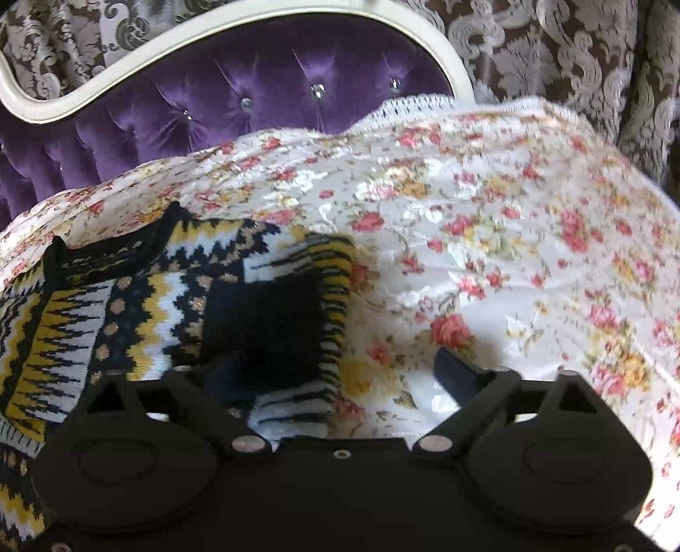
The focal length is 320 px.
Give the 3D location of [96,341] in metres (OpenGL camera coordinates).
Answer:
(-0.145, -0.037, -0.141)

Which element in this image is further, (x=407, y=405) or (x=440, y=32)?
(x=440, y=32)

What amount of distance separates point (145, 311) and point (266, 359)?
0.085m

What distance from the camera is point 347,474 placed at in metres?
0.049

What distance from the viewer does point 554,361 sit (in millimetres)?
133

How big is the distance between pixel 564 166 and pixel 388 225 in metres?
0.230

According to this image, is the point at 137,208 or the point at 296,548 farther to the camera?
the point at 137,208

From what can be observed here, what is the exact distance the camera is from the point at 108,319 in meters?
0.151

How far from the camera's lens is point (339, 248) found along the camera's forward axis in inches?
6.99

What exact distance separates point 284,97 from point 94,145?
0.311m

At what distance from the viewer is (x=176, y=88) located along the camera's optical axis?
31.3cm

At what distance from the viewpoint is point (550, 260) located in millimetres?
179

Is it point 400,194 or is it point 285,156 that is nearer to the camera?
point 400,194

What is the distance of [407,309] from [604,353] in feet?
0.398

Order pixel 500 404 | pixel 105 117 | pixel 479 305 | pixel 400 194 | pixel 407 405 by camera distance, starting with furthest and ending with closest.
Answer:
pixel 105 117
pixel 400 194
pixel 479 305
pixel 407 405
pixel 500 404

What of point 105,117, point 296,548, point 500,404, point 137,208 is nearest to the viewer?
point 296,548

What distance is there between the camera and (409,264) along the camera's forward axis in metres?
0.186

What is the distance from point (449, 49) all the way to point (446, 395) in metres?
0.429

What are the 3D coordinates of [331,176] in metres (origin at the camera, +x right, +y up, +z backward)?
(-0.011, 0.089, -0.267)

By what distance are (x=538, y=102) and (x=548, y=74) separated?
0.210 feet

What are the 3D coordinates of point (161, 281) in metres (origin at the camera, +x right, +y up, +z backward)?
(-0.107, -0.001, -0.165)

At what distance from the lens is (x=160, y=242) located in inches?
8.18

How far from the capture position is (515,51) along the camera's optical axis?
313mm
